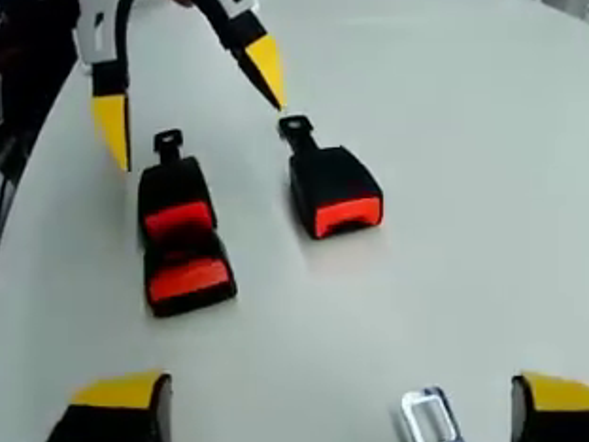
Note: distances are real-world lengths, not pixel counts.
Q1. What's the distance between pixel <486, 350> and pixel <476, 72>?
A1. 0.40 metres

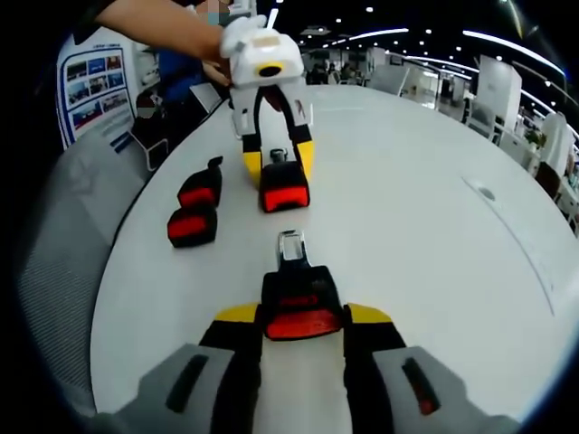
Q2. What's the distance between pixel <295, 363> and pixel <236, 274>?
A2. 0.09 metres

